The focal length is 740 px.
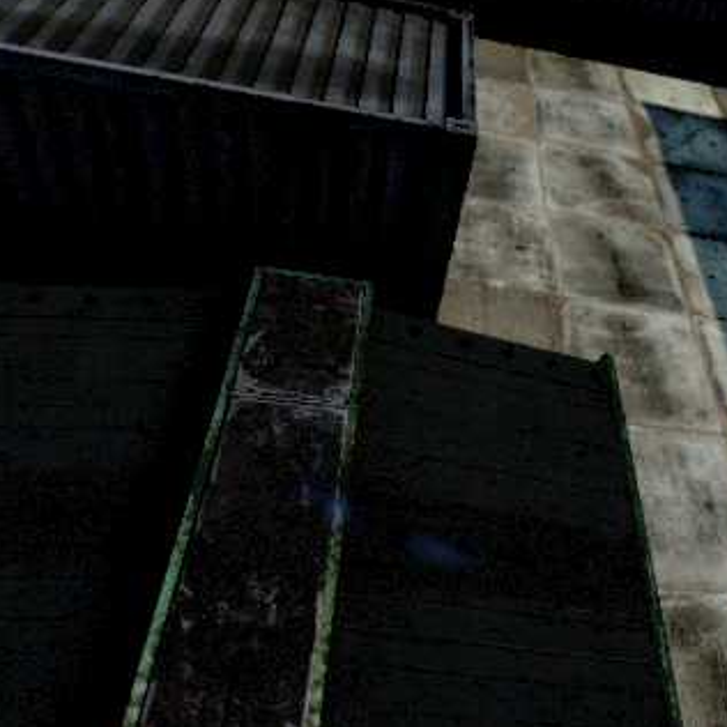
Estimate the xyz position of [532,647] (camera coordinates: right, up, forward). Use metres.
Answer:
(0.66, -1.08, 2.73)

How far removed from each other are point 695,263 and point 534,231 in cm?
250

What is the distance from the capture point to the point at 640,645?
9.25ft

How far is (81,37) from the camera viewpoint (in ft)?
22.2

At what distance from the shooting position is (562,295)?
31.2 feet

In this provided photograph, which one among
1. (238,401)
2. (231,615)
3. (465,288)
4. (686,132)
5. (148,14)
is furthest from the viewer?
(686,132)

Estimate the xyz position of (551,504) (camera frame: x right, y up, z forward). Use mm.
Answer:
(848, -628, 3171)

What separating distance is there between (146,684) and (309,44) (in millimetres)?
6289

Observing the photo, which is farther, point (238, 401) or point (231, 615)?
point (238, 401)

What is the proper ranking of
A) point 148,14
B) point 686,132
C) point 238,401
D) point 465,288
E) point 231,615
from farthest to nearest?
1. point 686,132
2. point 465,288
3. point 148,14
4. point 238,401
5. point 231,615

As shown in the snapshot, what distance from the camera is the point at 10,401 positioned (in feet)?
11.0

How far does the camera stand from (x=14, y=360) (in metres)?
3.51

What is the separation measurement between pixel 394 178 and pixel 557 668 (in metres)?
4.94

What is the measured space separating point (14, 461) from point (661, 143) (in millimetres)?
12347

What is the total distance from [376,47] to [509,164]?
471 cm

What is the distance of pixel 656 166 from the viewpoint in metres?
12.0

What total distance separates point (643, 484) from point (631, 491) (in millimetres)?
4688

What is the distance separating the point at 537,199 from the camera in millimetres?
10951

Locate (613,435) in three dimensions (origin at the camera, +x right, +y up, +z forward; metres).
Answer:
(1.26, -0.36, 3.52)

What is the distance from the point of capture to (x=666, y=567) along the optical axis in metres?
6.96

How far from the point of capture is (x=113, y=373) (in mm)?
3413

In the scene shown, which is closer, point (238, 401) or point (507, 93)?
point (238, 401)

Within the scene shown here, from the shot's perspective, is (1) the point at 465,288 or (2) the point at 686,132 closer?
(1) the point at 465,288
